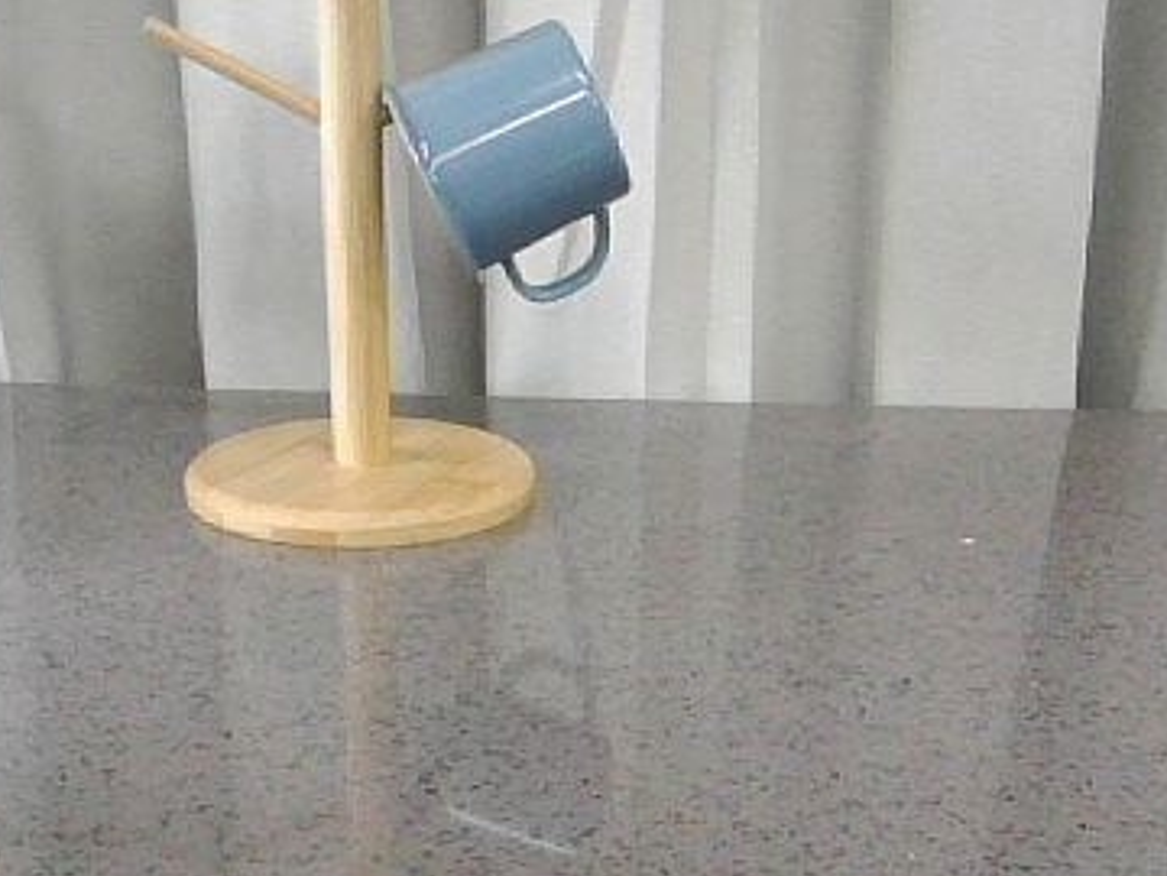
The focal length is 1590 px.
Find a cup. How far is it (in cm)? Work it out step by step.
Position in the image: (510, 134)
Edge pixels: (441, 207), (614, 134)
Size in the image = sqrt((614 - 441)^2 + (207 - 134)^2) = 188 px
Physical size ≈ 6.8 cm
Depth = focal length * physical size / size in the image = 1590 * 6.8 / 188 = 57.5 cm
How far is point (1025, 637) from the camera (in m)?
0.507
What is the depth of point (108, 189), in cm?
75.6
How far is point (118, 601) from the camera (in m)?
0.504
